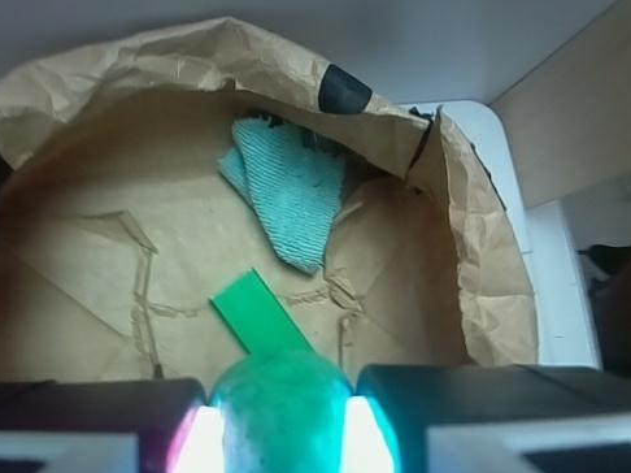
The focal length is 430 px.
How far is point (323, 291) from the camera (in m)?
0.248
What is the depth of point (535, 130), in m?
0.247
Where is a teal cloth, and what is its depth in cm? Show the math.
Location: (286, 169)
Endpoints: (223, 175), (337, 210)
Size in pixels = sqrt((337 - 223)^2 + (210 - 175)^2) = 119 px
Physical size: about 6.6 cm
Distance from the camera = focal length * physical size / size in pixels = 430 * 6.6 / 119 = 23.8 cm
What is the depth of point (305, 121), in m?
0.209
